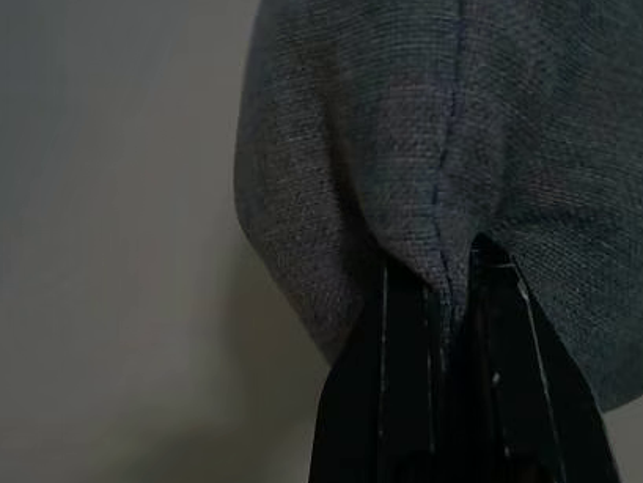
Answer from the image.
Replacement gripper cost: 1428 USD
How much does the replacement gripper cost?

The replacement gripper costs 1428 USD.

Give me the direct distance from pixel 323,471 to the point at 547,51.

The straight-line distance between pixel 323,471 and the point at 547,51 is 69 mm.

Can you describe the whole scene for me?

Black gripper fingers reach up from the bottom of the view and pinch a piece of greyish-blue woven fabric. A line of dark stitching runs down the fabric towards the fingers. Behind it is a plain, pale surface in dim light.

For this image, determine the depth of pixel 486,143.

The estimated depth of pixel 486,143 from the camera is 90 mm.

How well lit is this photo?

Quite dim and shadowy

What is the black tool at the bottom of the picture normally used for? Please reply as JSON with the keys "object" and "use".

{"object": "gripper", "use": "grasping and holding things"}

